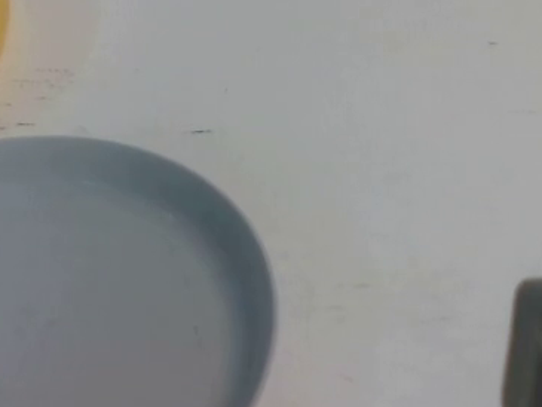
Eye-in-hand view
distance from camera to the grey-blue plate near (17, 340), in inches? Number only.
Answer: 11
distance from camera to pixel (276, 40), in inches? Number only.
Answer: 16
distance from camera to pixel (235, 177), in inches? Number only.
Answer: 13
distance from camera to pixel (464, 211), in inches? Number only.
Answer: 12
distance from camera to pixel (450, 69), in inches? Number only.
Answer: 15
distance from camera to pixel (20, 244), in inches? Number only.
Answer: 12
